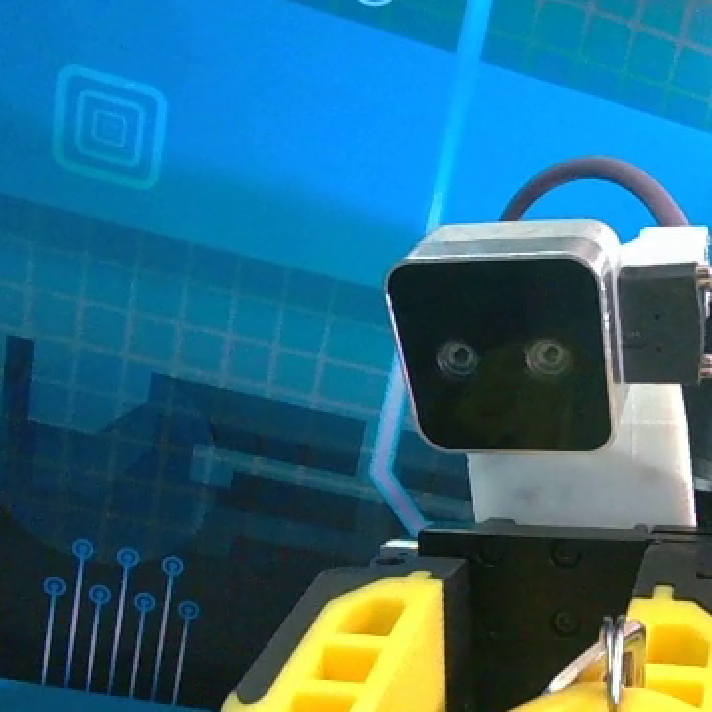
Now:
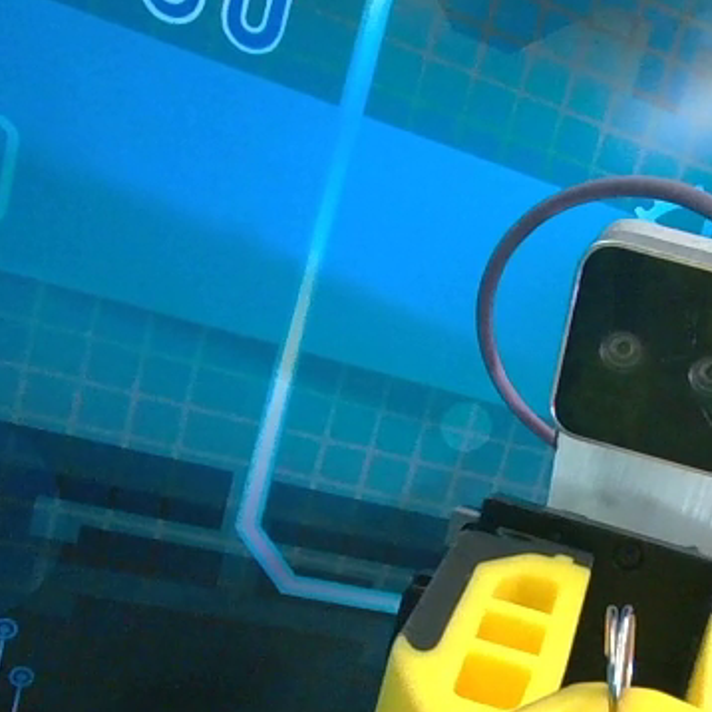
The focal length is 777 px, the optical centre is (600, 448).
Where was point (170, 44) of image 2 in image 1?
[297, 4]
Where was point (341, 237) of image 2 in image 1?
[461, 186]
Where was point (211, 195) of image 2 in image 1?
[339, 151]
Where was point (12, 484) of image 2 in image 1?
[174, 433]
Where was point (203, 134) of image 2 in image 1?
[330, 91]
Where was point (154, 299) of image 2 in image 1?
[289, 255]
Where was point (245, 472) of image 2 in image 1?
[377, 421]
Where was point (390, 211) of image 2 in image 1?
[508, 158]
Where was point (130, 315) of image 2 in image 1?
[269, 271]
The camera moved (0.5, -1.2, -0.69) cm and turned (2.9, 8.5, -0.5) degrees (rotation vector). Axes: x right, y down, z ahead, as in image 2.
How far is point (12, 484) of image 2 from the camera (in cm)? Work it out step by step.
In image 1: (174, 433)
Lens distortion: too large to triangulate
Estimated depth ≈ 58.6 cm
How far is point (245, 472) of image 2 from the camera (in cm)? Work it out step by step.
In image 1: (377, 421)
Lens distortion: small
Without the rotation = (377, 421) rotated by (-2.9, -8.5, 0.5) degrees = (246, 457)
Disparity in y = 457 − 472 = -15 px
Pixels from centre = 457 − 448 = 9 px
Depth = (focal length × move down − pixels from centre × move ahead) ÷ disparity = (777 × (-1.2) − 9 × (-0.69)) ÷ (-15) = (-932.4 − (-6.21)) ÷ (-15) = -926.19 ÷ (-15) = 61.7 cm
